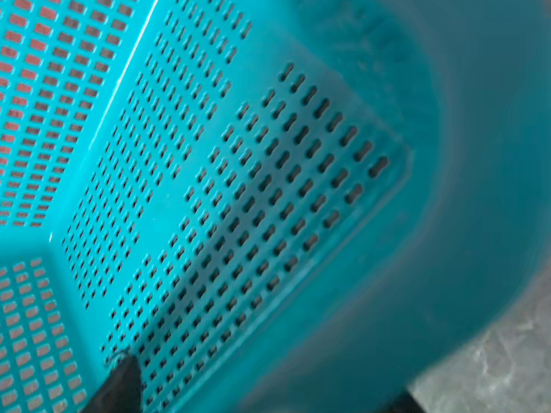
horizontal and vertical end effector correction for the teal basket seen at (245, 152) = left 0.001 meters, then up 0.007 meters
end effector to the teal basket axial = 0.115 meters
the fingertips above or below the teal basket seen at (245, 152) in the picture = below
